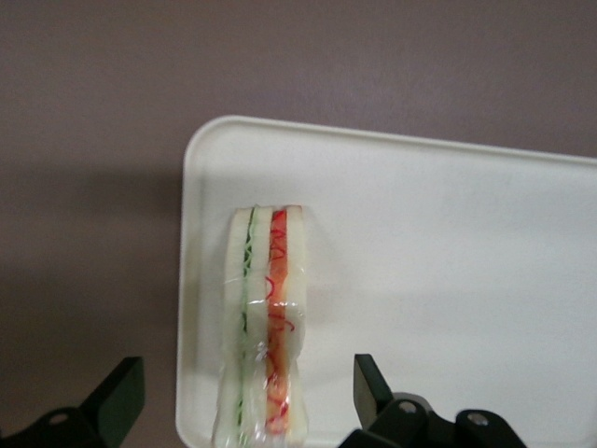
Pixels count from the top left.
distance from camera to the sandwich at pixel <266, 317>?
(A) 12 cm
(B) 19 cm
B
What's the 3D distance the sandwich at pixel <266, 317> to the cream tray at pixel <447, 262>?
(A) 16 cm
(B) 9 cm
A
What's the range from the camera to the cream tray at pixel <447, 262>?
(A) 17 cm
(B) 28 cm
B
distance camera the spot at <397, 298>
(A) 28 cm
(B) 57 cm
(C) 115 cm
A
